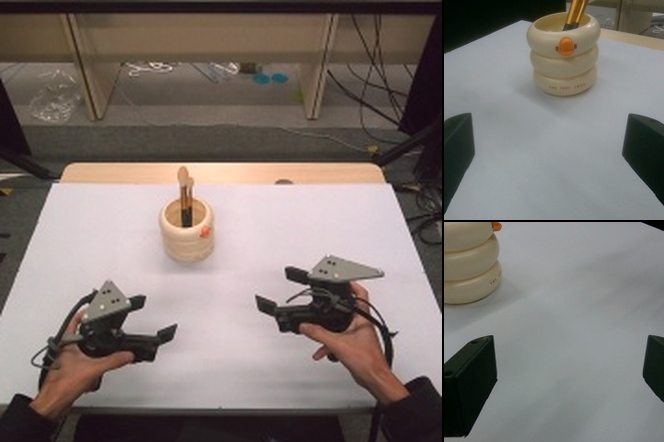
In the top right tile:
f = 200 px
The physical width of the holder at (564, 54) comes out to 0.095 metres.
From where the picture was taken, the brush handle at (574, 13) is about 0.285 metres away.
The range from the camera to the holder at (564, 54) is 0.250 metres.
